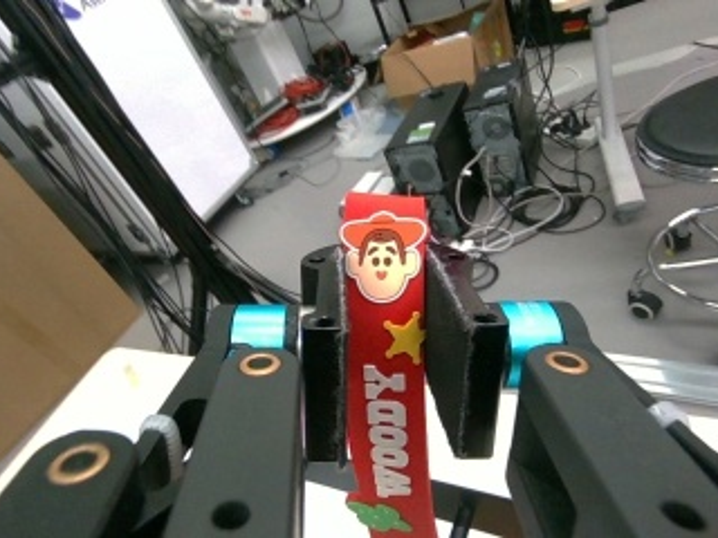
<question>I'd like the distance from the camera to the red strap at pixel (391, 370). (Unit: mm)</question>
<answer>105 mm.</answer>
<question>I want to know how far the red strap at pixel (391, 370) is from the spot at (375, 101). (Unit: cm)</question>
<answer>It comes to 275.6 cm.</answer>
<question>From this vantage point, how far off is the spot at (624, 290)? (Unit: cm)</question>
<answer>It's about 118.9 cm away.</answer>
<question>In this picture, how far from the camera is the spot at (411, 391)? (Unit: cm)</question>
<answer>It's roughly 10.7 cm from the lens.</answer>
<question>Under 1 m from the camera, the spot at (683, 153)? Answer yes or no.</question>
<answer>Yes.</answer>
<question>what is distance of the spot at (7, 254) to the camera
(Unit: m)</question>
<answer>It's about 1.615 m away.</answer>
